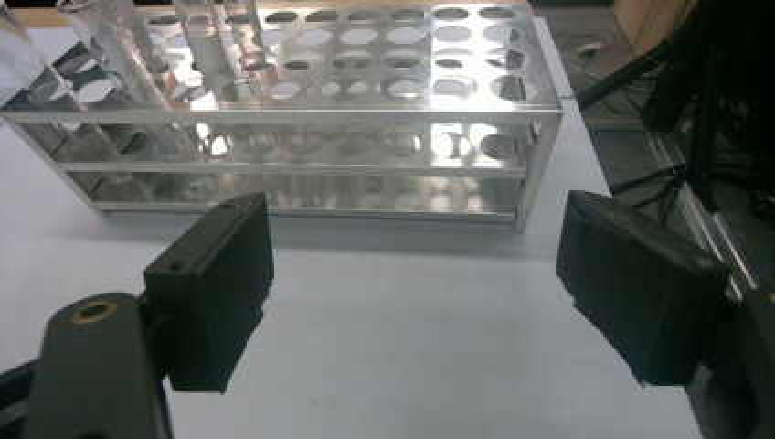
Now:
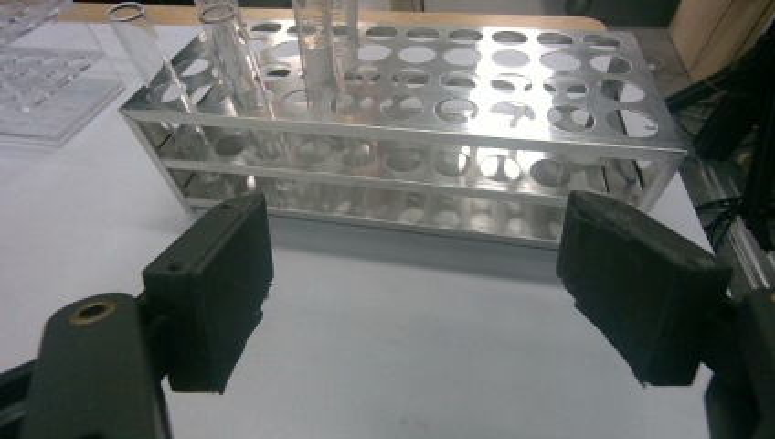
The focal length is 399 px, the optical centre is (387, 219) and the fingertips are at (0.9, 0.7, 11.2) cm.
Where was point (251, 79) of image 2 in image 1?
[141, 70]
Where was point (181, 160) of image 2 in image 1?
[82, 162]
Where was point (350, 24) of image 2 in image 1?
[251, 12]
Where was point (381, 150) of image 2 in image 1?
[305, 135]
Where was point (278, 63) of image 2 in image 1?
[173, 54]
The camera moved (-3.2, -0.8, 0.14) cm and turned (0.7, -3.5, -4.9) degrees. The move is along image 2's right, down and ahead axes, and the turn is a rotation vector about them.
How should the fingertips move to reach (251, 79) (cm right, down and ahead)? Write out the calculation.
Match in image 1: (141, 70)
Lens distortion: small
Corrected for the turn = (141, 70) rotated by (-0.7, 3.5, 4.9) degrees = (187, 62)
Shift in x = 187 − 251 = -64 px
Pixels from centre = 187 − 387 = -200 px
Depth = (focal length × move right − pixels from centre × move ahead) ÷ shift = (399 × (-3.2) − (-200) × 0.14) ÷ (-64) = (-1276.8 − (-28)) ÷ (-64) = -1248.8 ÷ (-64) = 19.5 cm
Right of the camera = (x − centre x) × depth ÷ focal length = (251 − 387) × 19.5 ÷ 399 = -6.6 cm
Down from the camera = (y − centre y) × depth ÷ focal length = (79 − 219) × 19.5 ÷ 399 = -6.8 cm
From the fingertips = (right, down, depth) − fingertips = (-6.6, -6.8, 19.5) − (0.9, 0.7, 11.2) = (-7.5, -7.5, 8.3) cm
Would closing now pinch that exact spot? no
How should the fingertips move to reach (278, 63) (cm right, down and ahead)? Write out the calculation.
Match in image 1: (173, 54)
Lens distortion: small
Corrected for the turn = (173, 54) rotated by (-0.7, 3.5, 4.9) degrees = (218, 48)
Shift in x = 218 − 278 = -60 px
Pixels from centre = 218 − 387 = -169 px
Depth = (focal length × move right − pixels from centre × move ahead) ÷ shift = (399 × (-3.2) − (-169) × 0.14) ÷ (-60) = (-1276.8 − (-23.66)) ÷ (-60) = -1253.14 ÷ (-60) = 20.9 cm
Right of the camera = (x − centre x) × depth ÷ focal length = (278 − 387) × 20.9 ÷ 399 = -5.7 cm
Down from the camera = (y − centre y) × depth ÷ focal length = (63 − 219) × 20.9 ÷ 399 = -8.2 cm
From the fingertips = (right, down, depth) − fingertips = (-5.7, -8.2, 20.9) − (0.9, 0.7, 11.2) = (-6.6, -8.9, 9.7) cm
Would closing now pinch that exact spot? no
